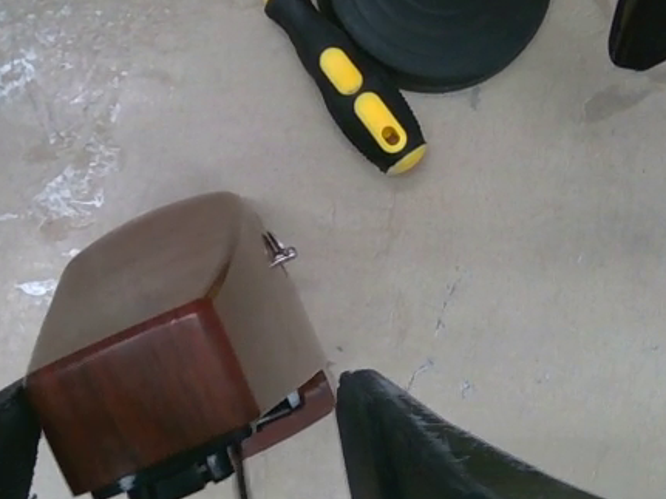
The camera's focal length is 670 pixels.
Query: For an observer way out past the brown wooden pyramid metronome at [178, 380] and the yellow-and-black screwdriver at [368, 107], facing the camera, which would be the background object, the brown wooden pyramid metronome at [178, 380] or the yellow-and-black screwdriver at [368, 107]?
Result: the brown wooden pyramid metronome
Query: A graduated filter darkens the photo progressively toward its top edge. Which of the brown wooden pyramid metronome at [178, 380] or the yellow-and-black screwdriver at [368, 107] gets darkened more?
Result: the yellow-and-black screwdriver
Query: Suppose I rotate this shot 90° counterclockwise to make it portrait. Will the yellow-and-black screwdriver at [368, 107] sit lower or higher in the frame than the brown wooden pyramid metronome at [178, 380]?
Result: higher
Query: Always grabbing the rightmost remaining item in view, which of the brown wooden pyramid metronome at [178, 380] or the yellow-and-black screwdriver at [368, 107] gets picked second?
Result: the brown wooden pyramid metronome
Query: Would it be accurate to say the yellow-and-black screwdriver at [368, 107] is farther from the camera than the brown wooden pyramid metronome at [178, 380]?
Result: yes
